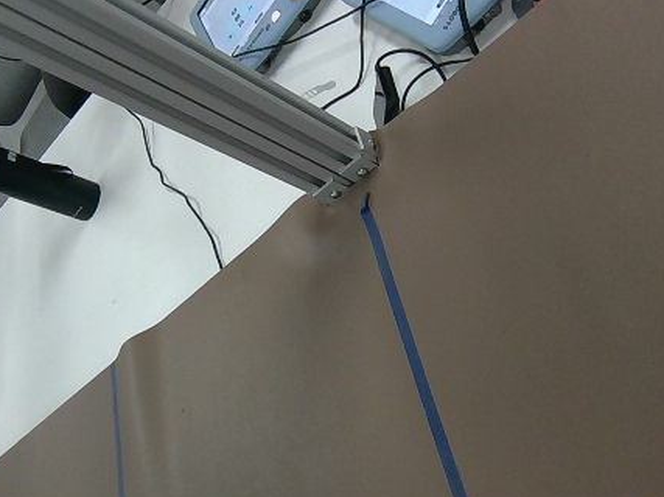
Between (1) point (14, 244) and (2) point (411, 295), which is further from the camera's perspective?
(1) point (14, 244)

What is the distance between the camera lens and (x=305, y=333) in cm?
61.5

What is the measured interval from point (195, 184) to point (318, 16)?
289 mm

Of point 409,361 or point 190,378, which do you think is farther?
point 190,378

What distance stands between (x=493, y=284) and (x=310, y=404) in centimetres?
18.8

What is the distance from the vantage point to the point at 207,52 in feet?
1.614

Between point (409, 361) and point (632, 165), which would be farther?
point (409, 361)

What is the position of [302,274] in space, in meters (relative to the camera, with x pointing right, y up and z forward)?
(-0.026, -0.023, 0.639)

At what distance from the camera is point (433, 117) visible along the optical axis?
0.580 meters

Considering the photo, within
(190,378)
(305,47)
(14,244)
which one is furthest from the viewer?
(14,244)

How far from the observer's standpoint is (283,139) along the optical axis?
1.821ft

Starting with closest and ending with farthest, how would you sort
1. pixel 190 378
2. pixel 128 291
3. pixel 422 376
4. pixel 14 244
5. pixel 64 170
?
pixel 422 376
pixel 190 378
pixel 128 291
pixel 64 170
pixel 14 244

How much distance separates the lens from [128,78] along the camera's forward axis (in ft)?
1.560

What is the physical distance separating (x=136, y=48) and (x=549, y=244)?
0.296 metres

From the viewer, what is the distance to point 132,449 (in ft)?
2.474

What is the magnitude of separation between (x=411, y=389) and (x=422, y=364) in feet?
0.065

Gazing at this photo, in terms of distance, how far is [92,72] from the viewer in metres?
0.465

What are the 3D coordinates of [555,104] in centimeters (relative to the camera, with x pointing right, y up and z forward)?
(15.4, 9.9, 50.4)

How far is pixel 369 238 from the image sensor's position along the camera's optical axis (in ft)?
1.944

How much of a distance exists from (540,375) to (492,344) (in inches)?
1.63

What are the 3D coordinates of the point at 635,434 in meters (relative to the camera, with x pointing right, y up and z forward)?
(0.170, -0.104, 0.406)

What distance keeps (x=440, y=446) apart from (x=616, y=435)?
121 mm

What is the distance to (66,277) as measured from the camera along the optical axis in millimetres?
1235
